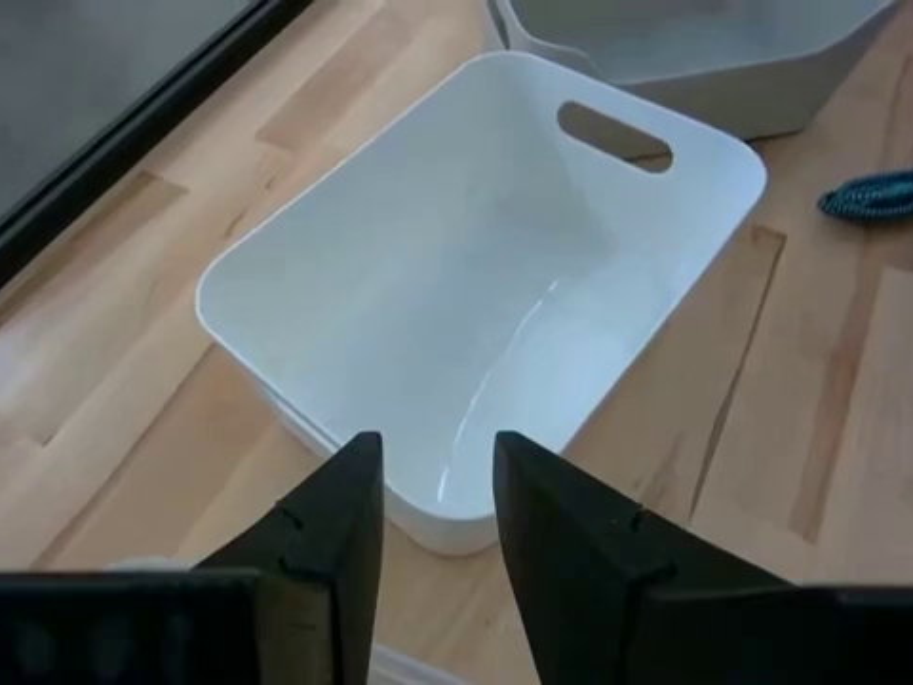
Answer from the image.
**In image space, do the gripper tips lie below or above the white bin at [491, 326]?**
Below.

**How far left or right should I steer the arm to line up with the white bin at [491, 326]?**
Right by 4.3 cm.

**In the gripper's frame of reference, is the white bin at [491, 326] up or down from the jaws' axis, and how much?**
Down by 3.7 cm.

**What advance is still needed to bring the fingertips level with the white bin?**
Approx. 19.1 cm.

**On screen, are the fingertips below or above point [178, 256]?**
Below.

